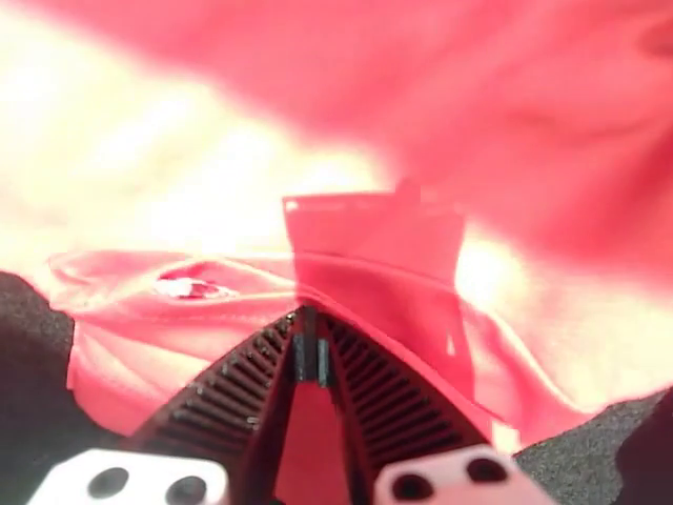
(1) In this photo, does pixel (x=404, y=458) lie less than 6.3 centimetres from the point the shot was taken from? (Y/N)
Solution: N
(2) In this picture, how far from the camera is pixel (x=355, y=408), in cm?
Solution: 9.4 centimetres
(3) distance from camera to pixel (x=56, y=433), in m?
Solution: 0.166 metres
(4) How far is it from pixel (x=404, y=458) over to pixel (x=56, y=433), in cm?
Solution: 14.0 centimetres
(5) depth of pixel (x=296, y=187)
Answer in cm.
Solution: 13.0 centimetres
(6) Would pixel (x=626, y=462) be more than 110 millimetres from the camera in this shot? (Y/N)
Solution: Y
